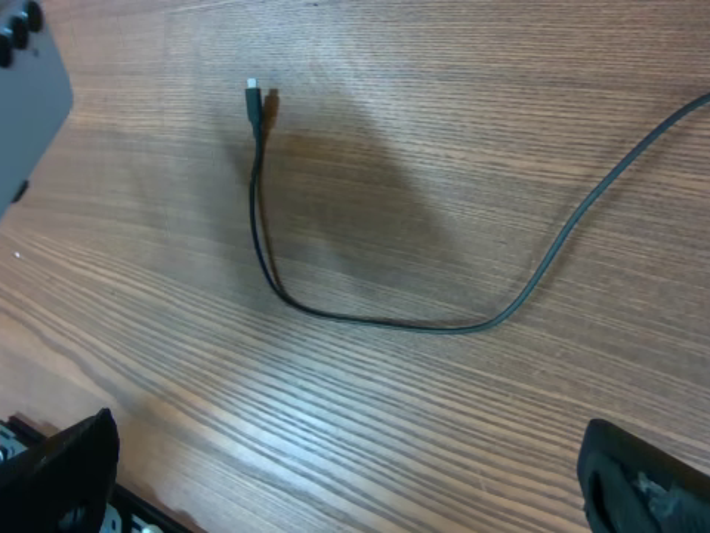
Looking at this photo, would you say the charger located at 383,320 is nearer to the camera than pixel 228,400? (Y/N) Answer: Y
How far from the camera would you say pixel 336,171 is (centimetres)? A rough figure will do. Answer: 33 cm, roughly.
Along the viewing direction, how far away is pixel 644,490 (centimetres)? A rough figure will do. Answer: Estimated at 8 cm.
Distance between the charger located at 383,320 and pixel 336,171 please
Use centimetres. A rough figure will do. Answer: Around 11 cm.
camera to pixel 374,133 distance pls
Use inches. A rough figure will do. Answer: Depth: 12 in.
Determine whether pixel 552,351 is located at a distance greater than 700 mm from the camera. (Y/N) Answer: N
